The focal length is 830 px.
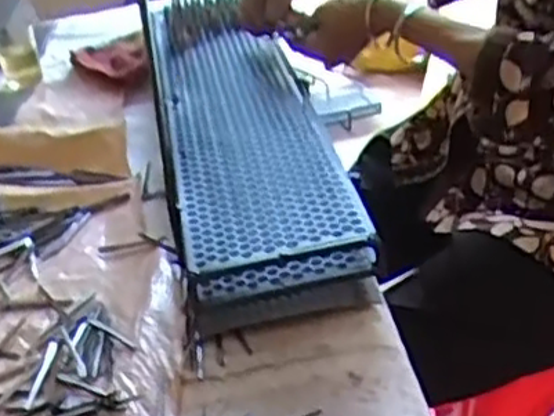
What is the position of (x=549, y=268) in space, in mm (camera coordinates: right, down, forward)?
(244, 55, 745)

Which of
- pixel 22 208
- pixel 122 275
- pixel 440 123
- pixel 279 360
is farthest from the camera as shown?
pixel 440 123

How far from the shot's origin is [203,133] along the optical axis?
2.581 feet

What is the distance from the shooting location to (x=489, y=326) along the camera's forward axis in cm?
76.9

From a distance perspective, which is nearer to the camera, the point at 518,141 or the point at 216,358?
the point at 216,358

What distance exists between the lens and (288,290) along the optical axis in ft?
2.106

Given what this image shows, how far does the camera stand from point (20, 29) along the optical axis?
1189mm

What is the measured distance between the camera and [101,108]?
3.286 ft

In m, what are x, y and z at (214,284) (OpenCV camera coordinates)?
(-0.048, 0.058, 0.638)

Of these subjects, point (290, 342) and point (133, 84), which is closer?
point (290, 342)

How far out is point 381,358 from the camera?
611 mm

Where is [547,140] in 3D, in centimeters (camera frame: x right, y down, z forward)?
(24.2, -6.1, 74.3)

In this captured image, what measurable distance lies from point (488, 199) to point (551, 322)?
0.141 metres

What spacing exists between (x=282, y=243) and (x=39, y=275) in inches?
9.49

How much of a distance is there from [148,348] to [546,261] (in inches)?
14.39

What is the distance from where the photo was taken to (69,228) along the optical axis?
80.4 centimetres

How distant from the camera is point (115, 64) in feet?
3.537

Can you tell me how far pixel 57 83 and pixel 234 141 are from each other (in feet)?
1.447

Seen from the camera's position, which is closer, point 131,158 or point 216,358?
point 216,358

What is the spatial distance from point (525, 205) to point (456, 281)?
115 millimetres

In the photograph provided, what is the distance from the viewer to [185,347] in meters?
0.637

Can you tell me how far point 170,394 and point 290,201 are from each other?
0.184 meters

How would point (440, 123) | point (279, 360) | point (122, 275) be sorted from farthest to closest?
point (440, 123) → point (122, 275) → point (279, 360)
